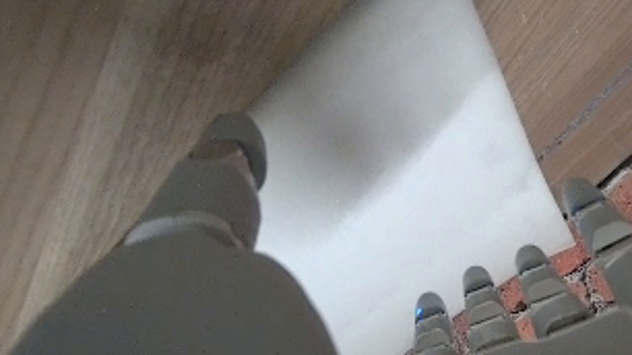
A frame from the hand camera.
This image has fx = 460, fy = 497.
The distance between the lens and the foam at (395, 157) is 25.4cm.
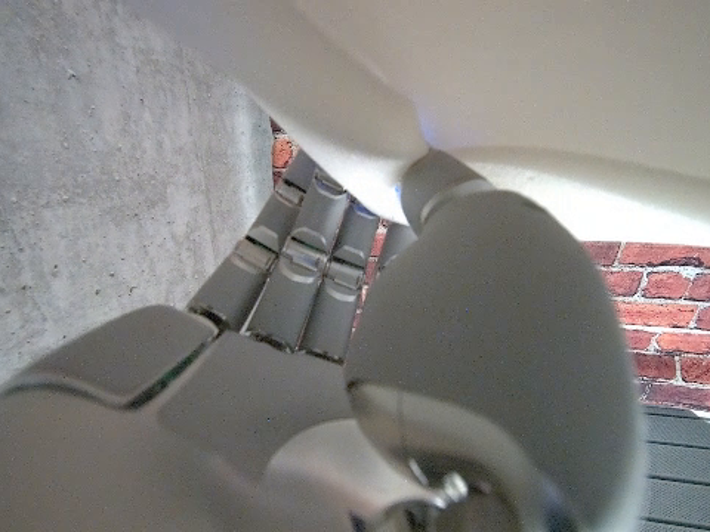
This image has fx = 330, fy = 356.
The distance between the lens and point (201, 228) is 65.9cm.
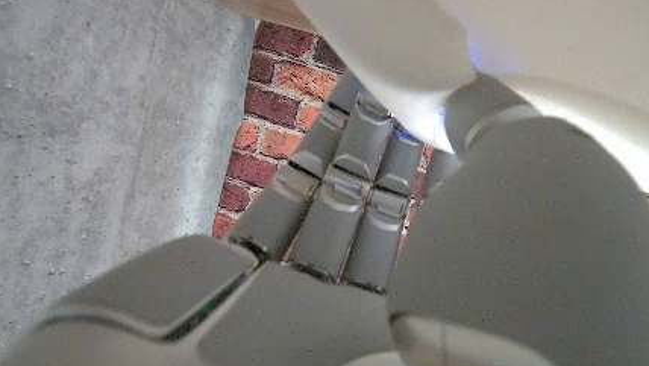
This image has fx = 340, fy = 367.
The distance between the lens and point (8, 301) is 52.7cm.
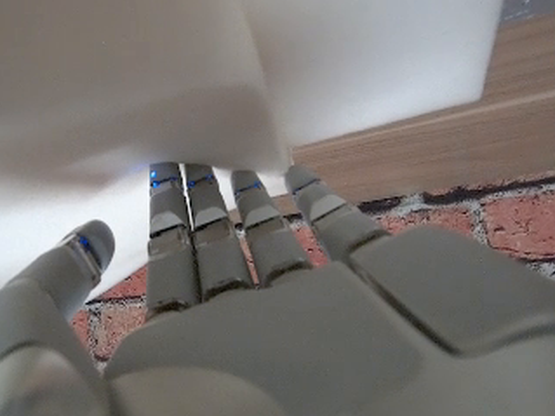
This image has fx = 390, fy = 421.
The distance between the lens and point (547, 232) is 44.9cm.
